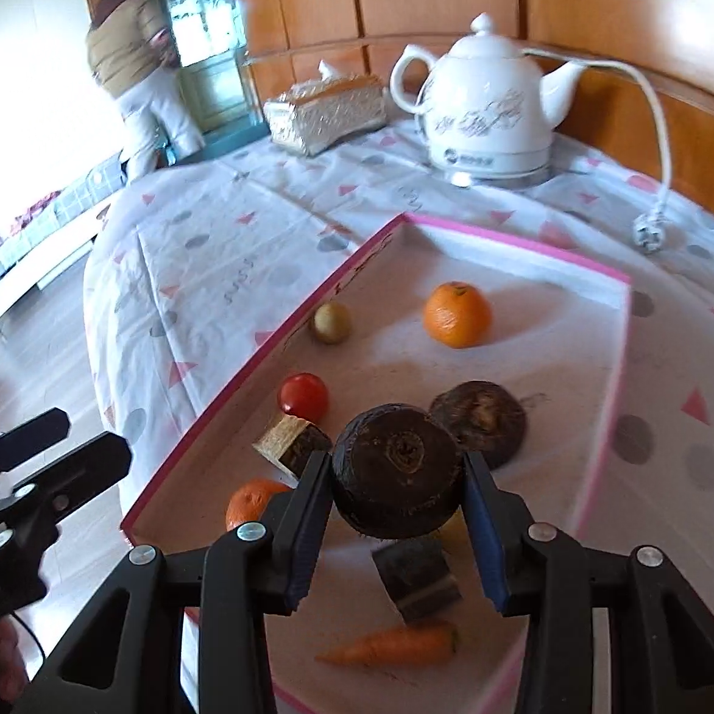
Question: For this photo, is the pink tray or the dark round fruit closer to the camera?
Answer: the dark round fruit

